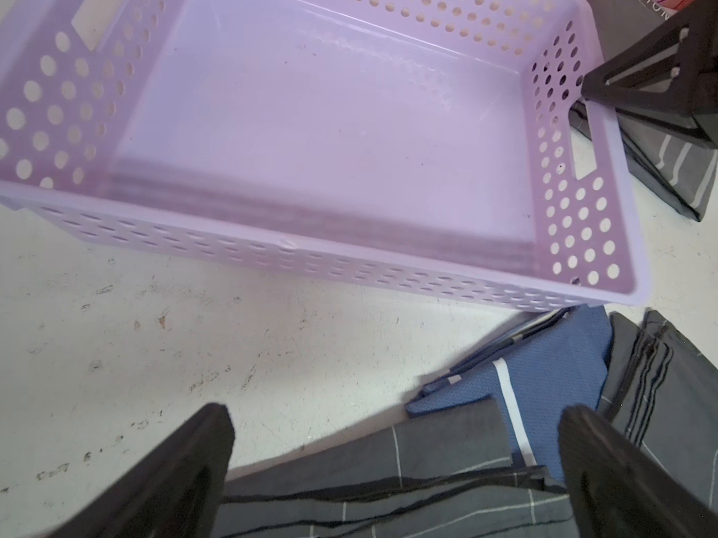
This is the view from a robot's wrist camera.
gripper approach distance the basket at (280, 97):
22.2 centimetres
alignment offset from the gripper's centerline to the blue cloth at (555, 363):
Right 11.6 centimetres; down 10.4 centimetres
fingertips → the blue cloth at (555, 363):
19.5 centimetres
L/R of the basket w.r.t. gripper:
Left
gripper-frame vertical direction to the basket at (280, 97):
Up
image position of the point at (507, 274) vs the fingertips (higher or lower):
Higher
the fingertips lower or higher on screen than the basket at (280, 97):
Lower
